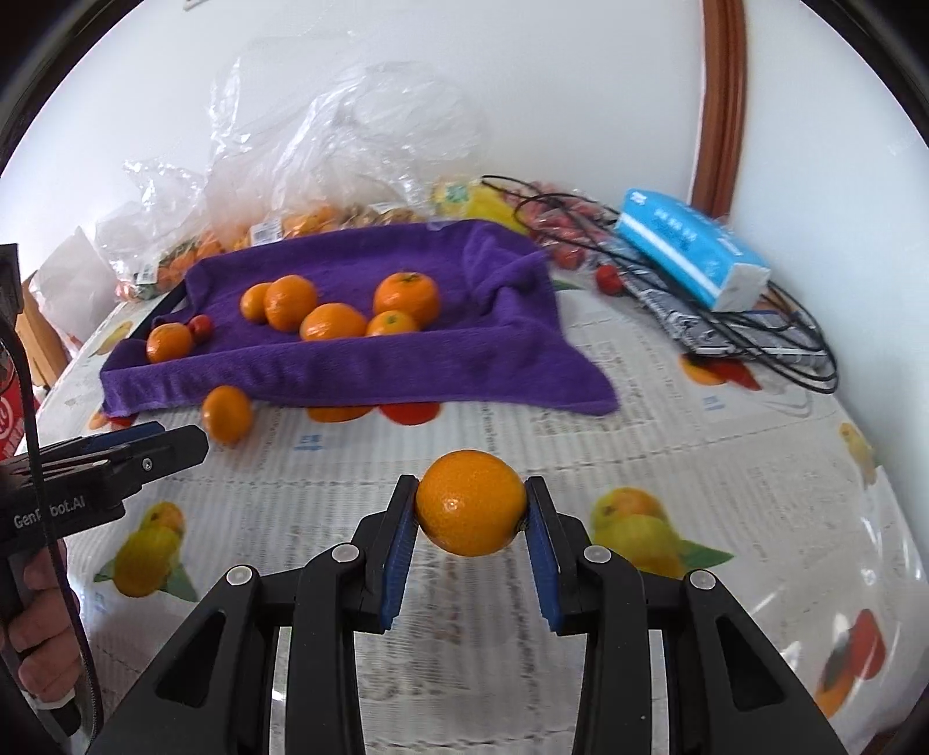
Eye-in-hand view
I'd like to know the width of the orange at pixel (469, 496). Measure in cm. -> 3.2
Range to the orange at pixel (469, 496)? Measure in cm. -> 10.0
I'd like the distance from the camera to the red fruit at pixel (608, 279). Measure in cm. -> 29.2
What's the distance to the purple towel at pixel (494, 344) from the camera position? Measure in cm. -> 18.5
